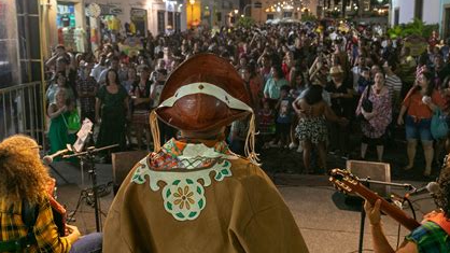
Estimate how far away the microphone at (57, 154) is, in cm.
351.0
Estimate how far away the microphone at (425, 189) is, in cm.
238.3
